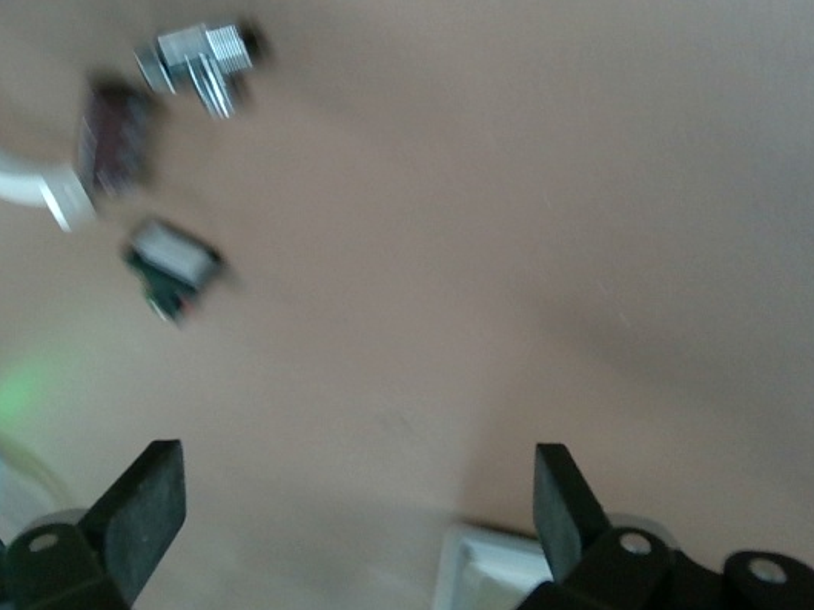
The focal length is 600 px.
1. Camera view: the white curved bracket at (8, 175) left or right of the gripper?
left
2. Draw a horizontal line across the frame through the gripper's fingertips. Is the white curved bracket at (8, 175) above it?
yes
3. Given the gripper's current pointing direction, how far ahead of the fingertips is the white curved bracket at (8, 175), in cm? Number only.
19.9
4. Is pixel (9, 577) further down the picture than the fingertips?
yes
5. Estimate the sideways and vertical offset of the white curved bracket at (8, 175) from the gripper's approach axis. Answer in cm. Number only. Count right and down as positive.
(-22.4, -9.0)
